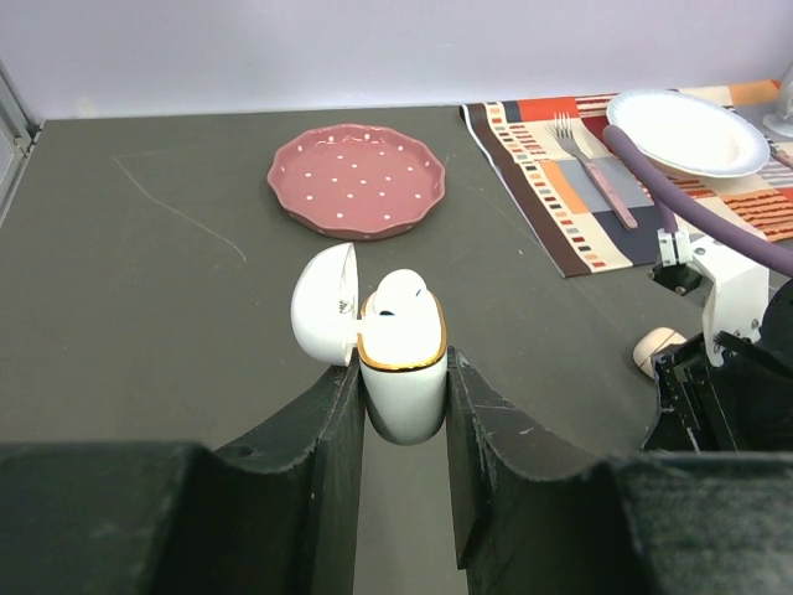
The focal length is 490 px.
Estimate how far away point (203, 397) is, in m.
0.380
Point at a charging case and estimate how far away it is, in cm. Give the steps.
Pixel: (400, 346)
Opposite edges: (312, 260), (444, 406)
Apparent size = √((444 - 312)² + (406 - 260)²) = 197 px
Real size ≈ 5.1 cm
Depth = focal length × real size / apparent size = 490 × 5.1 / 197 = 12.7 cm
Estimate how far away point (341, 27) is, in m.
0.616
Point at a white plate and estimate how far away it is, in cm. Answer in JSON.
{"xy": [682, 130], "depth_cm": 67.3}
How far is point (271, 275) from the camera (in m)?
0.465
